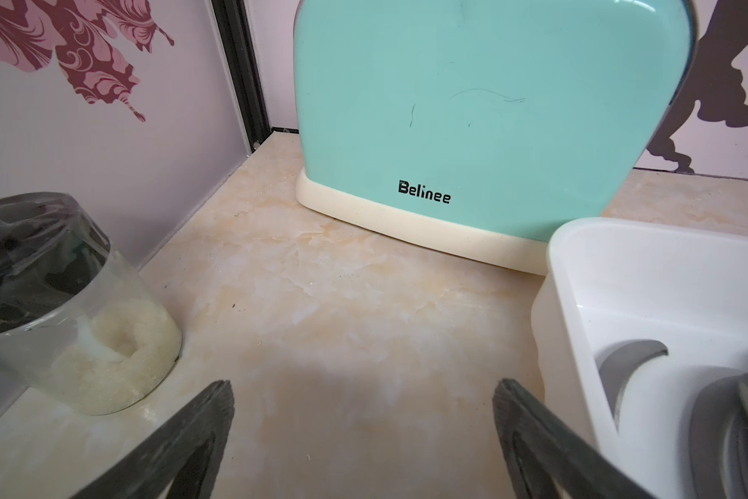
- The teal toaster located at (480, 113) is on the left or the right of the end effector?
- The answer is right.
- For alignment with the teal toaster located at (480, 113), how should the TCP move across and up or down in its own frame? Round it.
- It's 8 cm right and 7 cm up.
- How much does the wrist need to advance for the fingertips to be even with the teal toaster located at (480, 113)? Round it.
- 13 cm forward.
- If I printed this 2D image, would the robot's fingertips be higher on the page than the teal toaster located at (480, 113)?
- No.
